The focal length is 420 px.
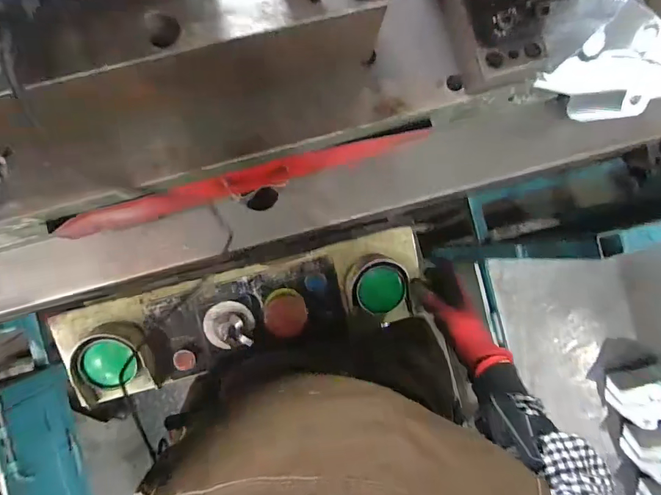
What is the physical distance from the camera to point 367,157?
0.591 metres

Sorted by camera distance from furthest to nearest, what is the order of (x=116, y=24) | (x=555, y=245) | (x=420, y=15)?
1. (x=555, y=245)
2. (x=420, y=15)
3. (x=116, y=24)

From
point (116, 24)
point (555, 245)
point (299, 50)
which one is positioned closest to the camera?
point (116, 24)

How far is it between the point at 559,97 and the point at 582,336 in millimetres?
751

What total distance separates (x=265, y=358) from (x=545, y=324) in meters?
0.819

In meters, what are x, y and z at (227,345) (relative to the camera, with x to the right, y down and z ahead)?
(-0.141, 0.135, 0.571)

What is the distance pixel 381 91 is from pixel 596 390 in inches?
41.26

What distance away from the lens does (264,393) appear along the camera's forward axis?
0.345 meters

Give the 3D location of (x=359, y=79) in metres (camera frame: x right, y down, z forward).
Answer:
(0.030, -0.173, 0.429)

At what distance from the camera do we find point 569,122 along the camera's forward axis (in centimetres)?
58.5

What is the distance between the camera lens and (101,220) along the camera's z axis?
19.02 inches

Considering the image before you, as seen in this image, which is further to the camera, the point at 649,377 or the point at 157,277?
the point at 649,377

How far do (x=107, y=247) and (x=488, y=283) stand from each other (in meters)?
0.852

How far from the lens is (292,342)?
0.608m

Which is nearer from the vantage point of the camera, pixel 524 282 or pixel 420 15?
pixel 420 15

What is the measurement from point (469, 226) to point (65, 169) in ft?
2.863

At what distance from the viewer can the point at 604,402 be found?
1070mm

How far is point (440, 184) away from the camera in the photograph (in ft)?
2.231

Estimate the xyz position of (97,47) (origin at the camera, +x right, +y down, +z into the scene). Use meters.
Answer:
(-0.179, -0.153, 0.319)

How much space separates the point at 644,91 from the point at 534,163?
154 millimetres

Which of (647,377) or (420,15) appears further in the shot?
(647,377)

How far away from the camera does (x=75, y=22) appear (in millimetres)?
315

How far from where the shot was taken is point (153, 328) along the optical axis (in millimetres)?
559
